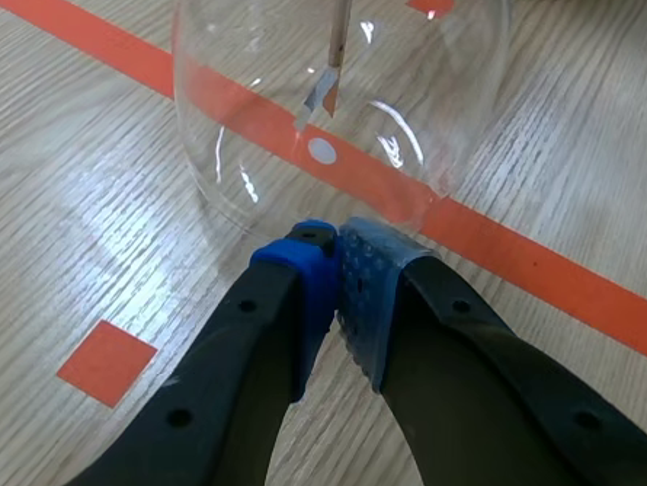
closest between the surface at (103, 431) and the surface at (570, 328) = The surface at (103, 431).
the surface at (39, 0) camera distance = 23.8 centimetres.
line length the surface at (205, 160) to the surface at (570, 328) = 12.8 centimetres.
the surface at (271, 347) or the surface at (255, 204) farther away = The surface at (255, 204).
